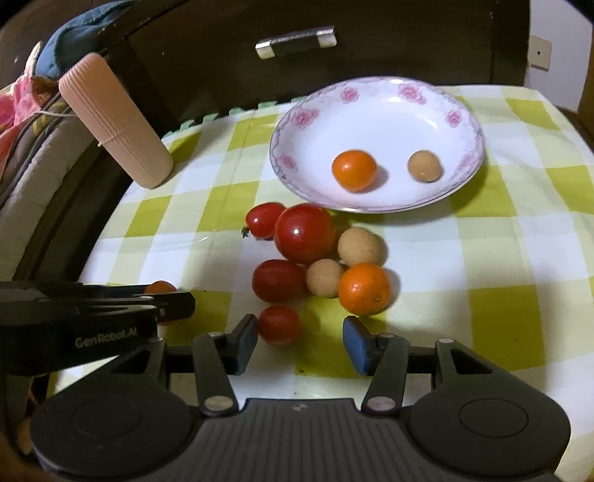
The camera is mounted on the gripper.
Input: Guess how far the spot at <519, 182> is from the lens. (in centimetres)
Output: It's about 17 cm away.
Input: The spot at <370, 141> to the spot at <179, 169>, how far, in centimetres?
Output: Roughly 22 cm in a straight line.
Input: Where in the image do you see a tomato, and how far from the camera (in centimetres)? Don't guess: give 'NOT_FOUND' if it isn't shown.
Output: <279, 326>, 15 cm
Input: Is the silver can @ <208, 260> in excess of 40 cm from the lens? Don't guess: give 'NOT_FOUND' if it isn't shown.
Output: NOT_FOUND
